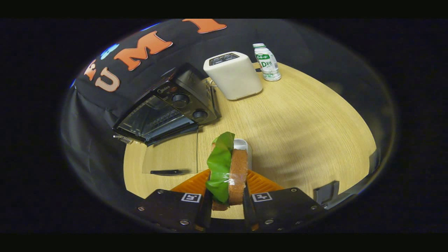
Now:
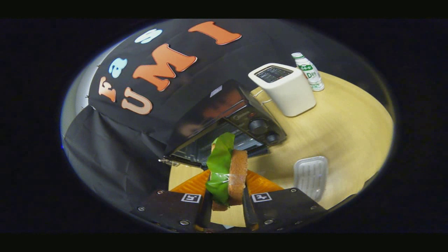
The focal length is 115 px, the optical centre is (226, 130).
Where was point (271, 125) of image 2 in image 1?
[194, 101]
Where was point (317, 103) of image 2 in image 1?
[263, 90]
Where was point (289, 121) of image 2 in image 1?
[229, 104]
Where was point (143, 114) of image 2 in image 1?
[110, 91]
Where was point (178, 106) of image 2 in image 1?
[141, 84]
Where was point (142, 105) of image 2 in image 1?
[111, 82]
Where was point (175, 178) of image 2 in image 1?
[128, 157]
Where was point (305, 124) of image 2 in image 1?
[242, 108]
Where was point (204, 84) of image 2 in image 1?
[167, 65]
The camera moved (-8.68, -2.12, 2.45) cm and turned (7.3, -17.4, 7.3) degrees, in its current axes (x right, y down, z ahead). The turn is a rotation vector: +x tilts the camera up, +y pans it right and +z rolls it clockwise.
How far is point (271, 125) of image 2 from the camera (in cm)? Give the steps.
In image 1: (194, 101)
Lens distortion: too large to triangulate
Depth by eye ~ 21.8 cm
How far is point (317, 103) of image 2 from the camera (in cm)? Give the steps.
In image 1: (263, 90)
Lens distortion: too large to triangulate
Depth by eye ~ 25.1 cm
